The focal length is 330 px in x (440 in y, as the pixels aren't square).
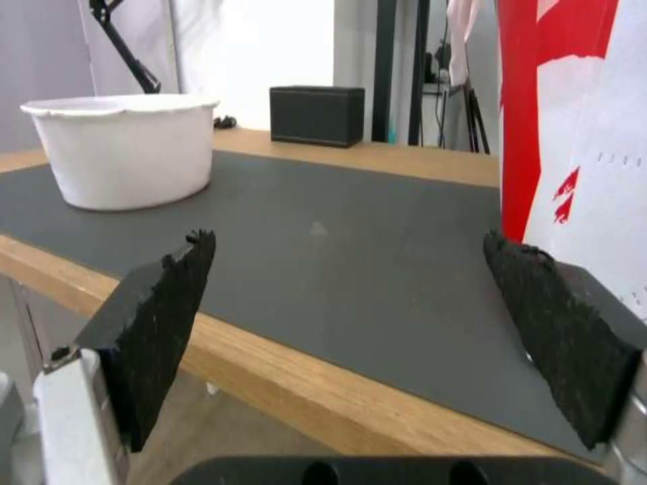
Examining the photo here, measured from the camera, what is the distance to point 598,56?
167 millimetres

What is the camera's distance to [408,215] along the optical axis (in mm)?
430

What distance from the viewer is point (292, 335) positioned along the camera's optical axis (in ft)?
0.812

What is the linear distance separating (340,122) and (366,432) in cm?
61.3

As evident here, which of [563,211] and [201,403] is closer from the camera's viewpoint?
[563,211]

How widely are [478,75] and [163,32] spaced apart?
2370 millimetres

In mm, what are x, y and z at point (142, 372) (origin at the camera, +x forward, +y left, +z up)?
(80, 44, -23)

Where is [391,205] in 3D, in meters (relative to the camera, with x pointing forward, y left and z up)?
(0.457, -0.094, 0.042)

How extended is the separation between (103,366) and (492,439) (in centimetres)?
18.8

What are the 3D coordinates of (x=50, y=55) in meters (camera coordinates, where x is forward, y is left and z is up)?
(1.017, 0.849, 0.444)

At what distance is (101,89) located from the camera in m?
1.172

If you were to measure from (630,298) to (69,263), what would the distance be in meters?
0.458

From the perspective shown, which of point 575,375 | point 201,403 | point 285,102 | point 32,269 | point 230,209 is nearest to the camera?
point 575,375

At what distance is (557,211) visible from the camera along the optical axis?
0.190m

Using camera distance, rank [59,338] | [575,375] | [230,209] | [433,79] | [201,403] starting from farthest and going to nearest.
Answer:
[433,79], [201,403], [59,338], [230,209], [575,375]

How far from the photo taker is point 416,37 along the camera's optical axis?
126.0 centimetres

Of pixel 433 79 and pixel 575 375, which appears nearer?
pixel 575 375

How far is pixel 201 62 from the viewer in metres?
1.008

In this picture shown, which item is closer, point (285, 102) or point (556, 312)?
point (556, 312)

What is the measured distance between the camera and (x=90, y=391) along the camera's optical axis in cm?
6.3

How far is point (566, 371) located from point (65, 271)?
40.3cm

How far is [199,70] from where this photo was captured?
1017 millimetres

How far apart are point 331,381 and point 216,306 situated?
0.116 meters
